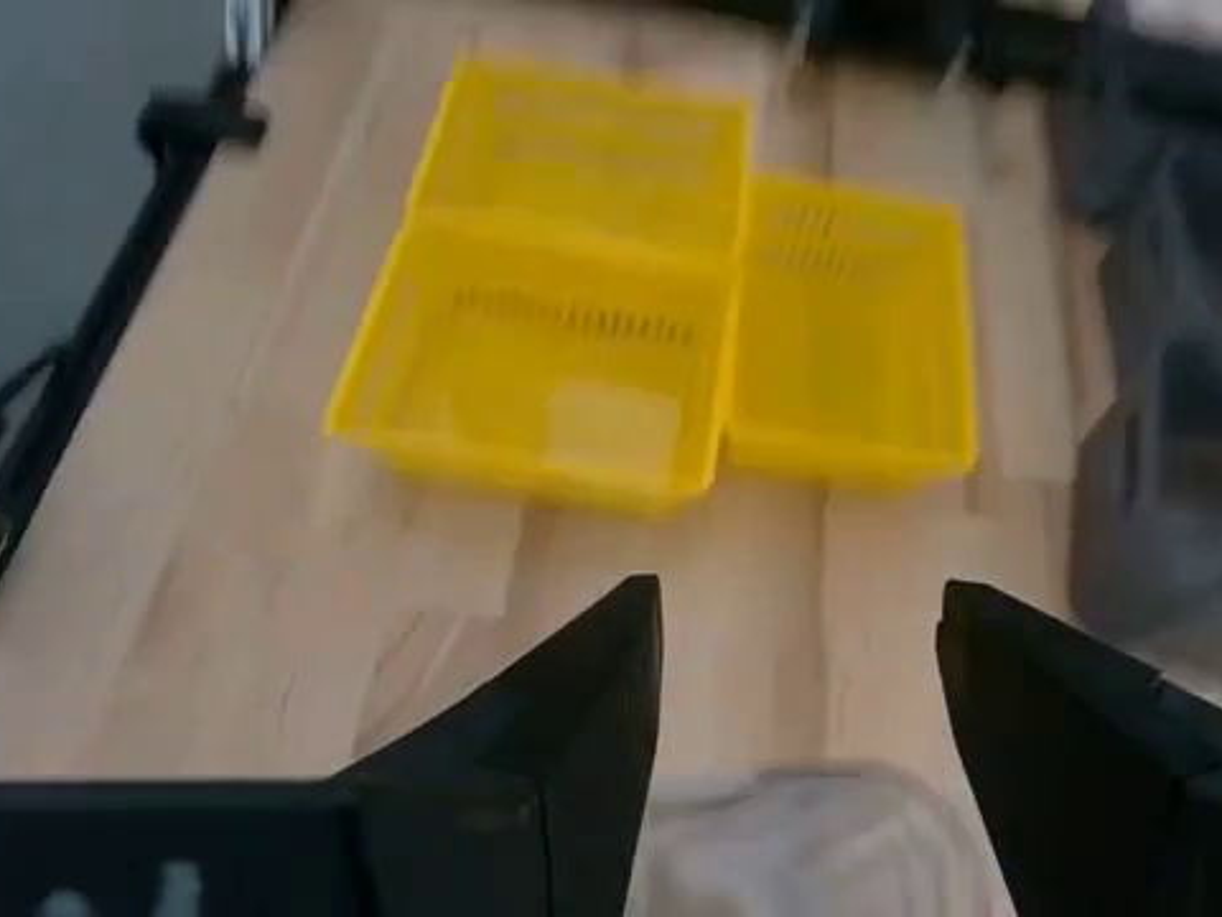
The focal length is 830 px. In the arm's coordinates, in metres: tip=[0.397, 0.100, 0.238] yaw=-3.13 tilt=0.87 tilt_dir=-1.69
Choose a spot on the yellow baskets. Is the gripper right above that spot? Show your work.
Yellow baskets: at (851, 383)
Spot straight below the gripper: (667, 807)
Error right in the image ≈ 0.088 m
Error up in the image ≈ 0.208 m
Image right, in the arm's axes = (cos(yaw), sin(yaw)) = (cos(-3.13), sin(-3.13)) = (-1.000, -0.012)
Image up, in the arm's axes = (-sin(yaw), cos(yaw)) = (0.012, -1.000)
Move = error right × image right + error up × image up = 0.088 × (-1.000, -0.012) + 0.208 × (0.012, -1.000) = (-0.086, -0.209) m
Goal = tip + move = (0.397, 0.100) + (-0.086, -0.209) = (0.311, -0.109) m
Length of the move = √((-0.086)² + (-0.209)²) = 0.226 m
Lined up (within 0.02 m)? 0.226 ≥ 0.02, so no
